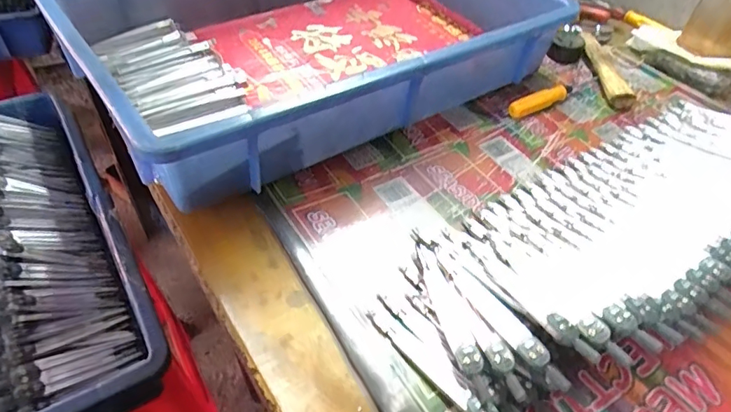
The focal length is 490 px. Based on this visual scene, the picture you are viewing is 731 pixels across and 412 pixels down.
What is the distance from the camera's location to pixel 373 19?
0.583 metres

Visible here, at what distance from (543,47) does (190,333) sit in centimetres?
84.3

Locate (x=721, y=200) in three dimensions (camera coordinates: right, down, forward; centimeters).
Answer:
(26.4, -0.4, 36.6)

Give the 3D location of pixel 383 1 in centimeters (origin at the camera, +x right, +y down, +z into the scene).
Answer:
(2.2, -25.7, 62.2)

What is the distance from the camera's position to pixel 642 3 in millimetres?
632

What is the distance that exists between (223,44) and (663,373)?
1.592 ft

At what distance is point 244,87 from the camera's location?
0.447m

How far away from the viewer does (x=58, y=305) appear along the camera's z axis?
0.434m

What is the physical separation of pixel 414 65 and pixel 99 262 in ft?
1.202

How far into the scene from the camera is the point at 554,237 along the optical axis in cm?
33.8

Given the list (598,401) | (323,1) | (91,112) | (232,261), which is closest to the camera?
(598,401)

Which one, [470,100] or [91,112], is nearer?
[470,100]

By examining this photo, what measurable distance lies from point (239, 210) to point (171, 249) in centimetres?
78.0

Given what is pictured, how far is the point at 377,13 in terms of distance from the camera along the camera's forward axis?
1.962 feet

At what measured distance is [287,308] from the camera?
1.030 ft

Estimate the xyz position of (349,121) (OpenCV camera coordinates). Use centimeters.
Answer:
(-1.2, -6.6, 38.4)

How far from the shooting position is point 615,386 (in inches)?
11.54

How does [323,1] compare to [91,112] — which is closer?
[323,1]

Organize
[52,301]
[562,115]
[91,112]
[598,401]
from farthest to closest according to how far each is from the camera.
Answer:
[91,112] > [562,115] > [52,301] > [598,401]

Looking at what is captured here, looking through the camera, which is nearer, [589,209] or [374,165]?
[589,209]

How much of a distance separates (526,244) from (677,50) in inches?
14.75

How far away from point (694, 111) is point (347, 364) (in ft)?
1.407

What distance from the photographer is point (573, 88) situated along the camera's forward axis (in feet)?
1.688
